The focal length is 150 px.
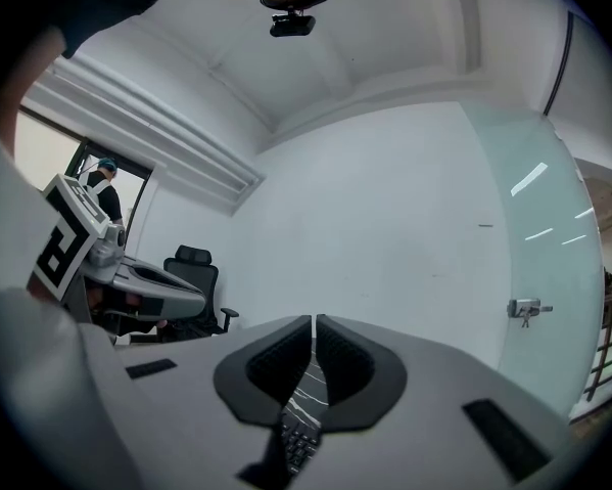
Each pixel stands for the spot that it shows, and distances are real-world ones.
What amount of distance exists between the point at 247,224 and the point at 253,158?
3.775 feet

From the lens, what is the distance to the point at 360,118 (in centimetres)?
114.7

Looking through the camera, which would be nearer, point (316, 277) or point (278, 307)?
point (316, 277)

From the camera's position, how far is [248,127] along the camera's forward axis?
6.387 feet

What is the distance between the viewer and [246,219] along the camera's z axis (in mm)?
1676

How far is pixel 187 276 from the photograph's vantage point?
4.124 feet

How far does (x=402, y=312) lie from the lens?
0.671 m

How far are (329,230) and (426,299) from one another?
0.707 metres

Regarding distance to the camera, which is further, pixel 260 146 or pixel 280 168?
pixel 260 146

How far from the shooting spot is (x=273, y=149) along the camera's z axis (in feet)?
5.978

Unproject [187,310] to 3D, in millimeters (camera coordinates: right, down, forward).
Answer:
(-125, 69, 135)

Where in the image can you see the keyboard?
(297, 444)

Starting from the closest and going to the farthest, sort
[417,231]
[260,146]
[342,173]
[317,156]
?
[417,231] < [342,173] < [317,156] < [260,146]

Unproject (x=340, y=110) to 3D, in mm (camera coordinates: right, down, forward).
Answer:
(410, -1630, 1486)

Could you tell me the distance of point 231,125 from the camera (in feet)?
5.688

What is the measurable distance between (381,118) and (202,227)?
215.1 cm

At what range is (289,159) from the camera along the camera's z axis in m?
1.545

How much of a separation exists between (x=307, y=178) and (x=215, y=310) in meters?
1.729
